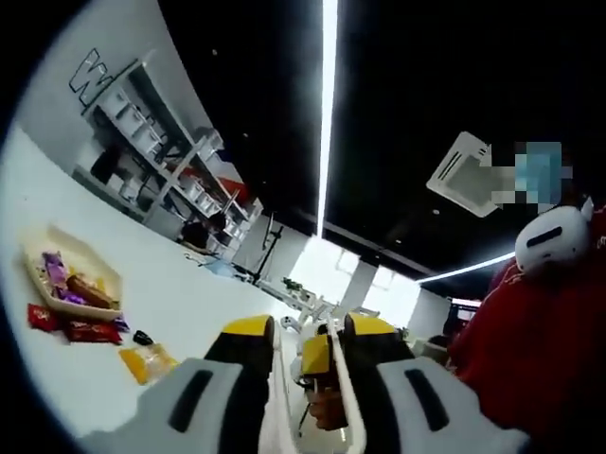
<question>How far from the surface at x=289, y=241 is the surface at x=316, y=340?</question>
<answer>591.4 centimeters</answer>
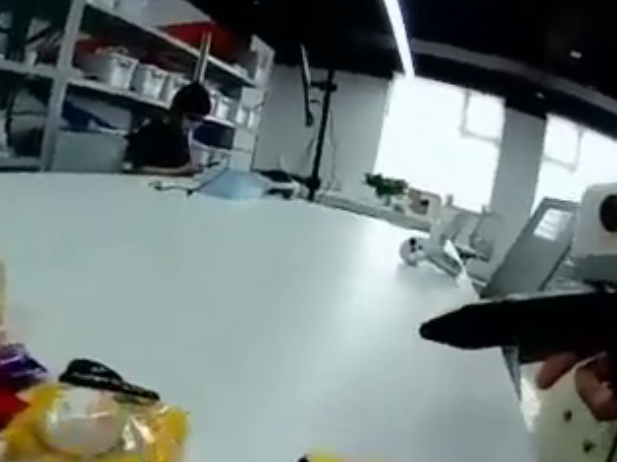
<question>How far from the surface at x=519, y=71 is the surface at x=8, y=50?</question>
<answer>520.0 centimeters</answer>
